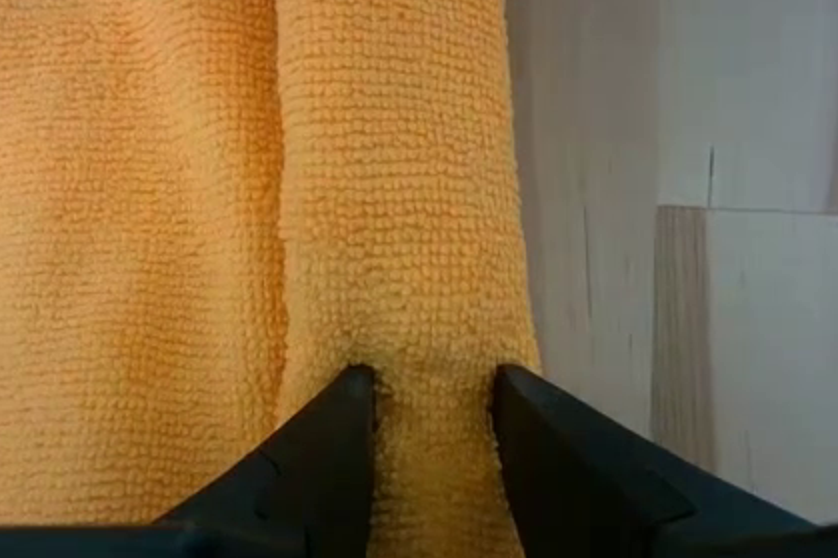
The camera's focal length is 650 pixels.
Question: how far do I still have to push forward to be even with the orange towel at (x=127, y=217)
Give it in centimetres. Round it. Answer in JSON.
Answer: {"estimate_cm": 3}

